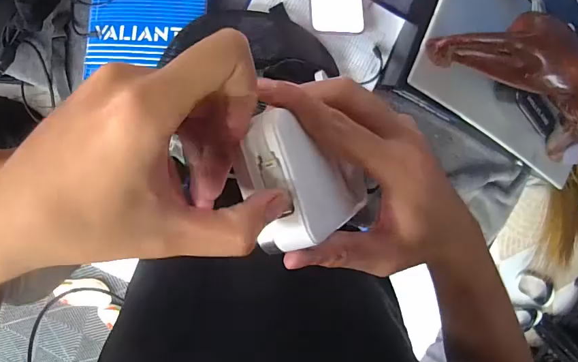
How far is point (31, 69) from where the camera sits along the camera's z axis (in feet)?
1.872

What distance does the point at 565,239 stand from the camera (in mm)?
620

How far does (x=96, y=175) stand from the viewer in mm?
147

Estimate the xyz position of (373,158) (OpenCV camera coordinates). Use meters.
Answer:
(0.045, -0.012, 0.218)

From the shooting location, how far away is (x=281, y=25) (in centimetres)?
58.2

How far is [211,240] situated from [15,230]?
0.084 meters

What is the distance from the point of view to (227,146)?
0.199 metres

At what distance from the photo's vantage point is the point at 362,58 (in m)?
0.602

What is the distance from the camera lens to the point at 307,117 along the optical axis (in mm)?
203

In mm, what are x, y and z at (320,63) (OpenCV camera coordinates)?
(49, -169, 593)

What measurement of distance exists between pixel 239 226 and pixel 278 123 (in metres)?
0.052

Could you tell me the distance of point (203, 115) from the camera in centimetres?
19.9

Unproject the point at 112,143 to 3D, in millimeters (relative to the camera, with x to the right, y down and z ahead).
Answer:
(-64, -14, 144)

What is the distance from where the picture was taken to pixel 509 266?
4.994ft
